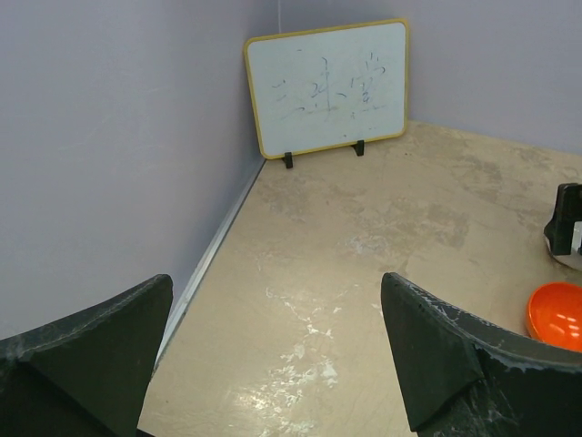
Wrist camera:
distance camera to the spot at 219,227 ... 25.6 inches
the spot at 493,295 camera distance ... 21.4 inches
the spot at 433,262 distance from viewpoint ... 22.7 inches
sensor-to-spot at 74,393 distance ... 3.2 inches
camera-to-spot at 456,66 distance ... 25.9 inches
